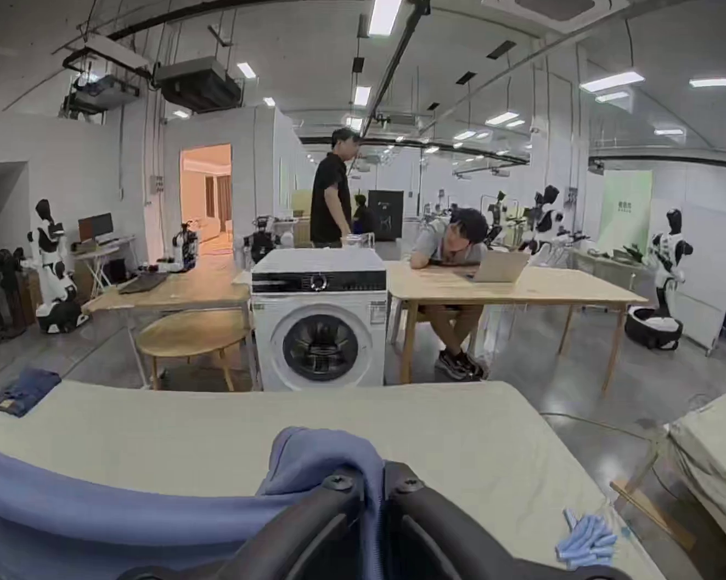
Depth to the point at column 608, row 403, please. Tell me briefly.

1.62 meters.

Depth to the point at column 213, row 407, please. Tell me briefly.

0.81 meters.

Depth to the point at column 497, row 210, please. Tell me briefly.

5.88 meters.

